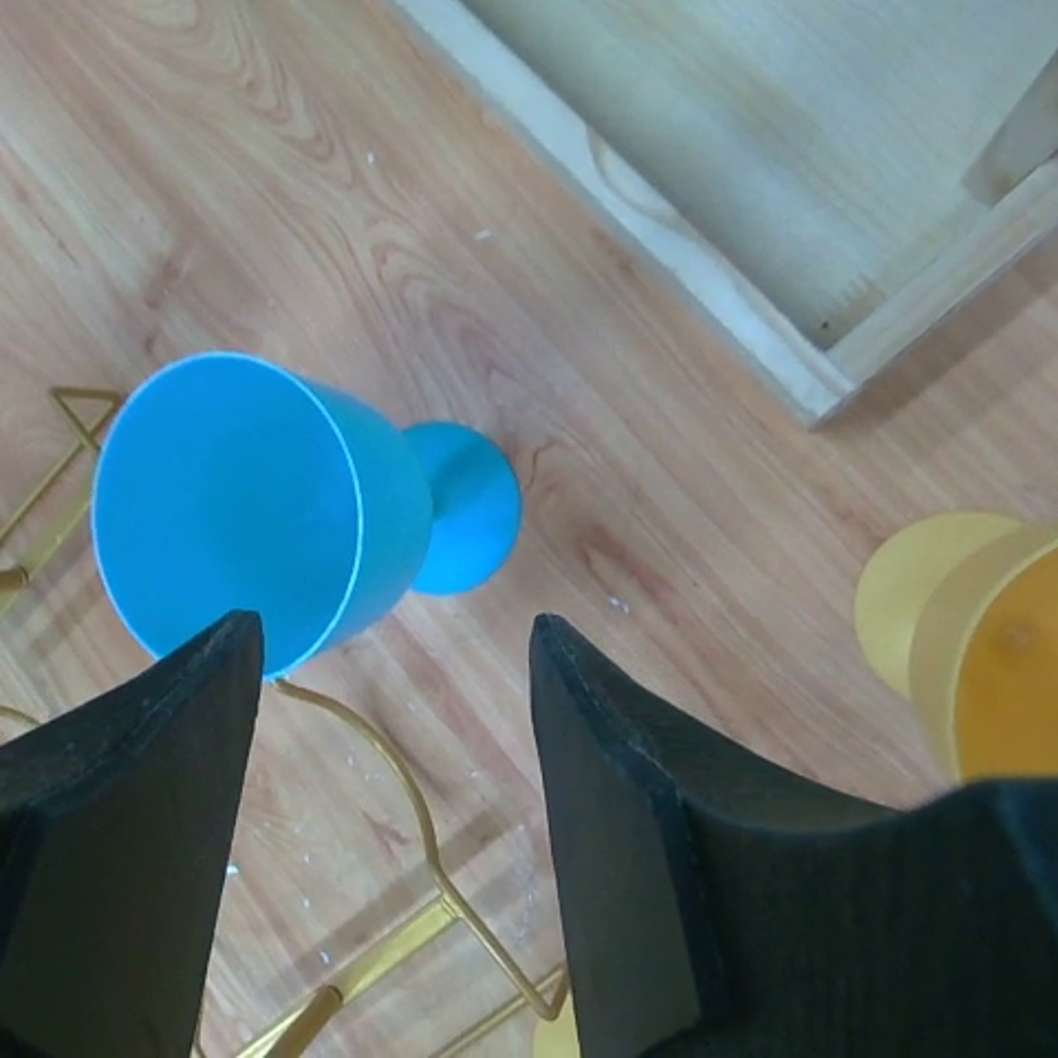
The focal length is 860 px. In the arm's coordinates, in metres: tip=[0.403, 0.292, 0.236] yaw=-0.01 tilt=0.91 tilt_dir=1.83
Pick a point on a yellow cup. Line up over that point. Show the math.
Yellow cup: at (1045, 596)
Where the gripper would land: (583, 570)
Gap right in the picture ≈ 0.141 m
Gap up in the picture ≈ -0.001 m
Picture right, in the arm's axes = (cos(yaw), sin(yaw)) = (cos(-0.01), sin(-0.01)) = (1.000, -0.010)
Picture up, in the arm's axes = (-sin(yaw), cos(yaw)) = (0.010, 1.000)
Move = gap right * picture right + gap up * picture up = 0.141 * (1.000, -0.010) + (-0.001) * (0.010, 1.000) = (0.141, -0.002) m
Target = tip + move = (0.403, 0.292) + (0.141, -0.002) = (0.544, 0.290) m
Distance to move = sqrt(0.141^2 + (-0.002)^2) = 0.141 m
Lined up to begin with (within 0.02 m)? 0.141 >= 0.02, so no
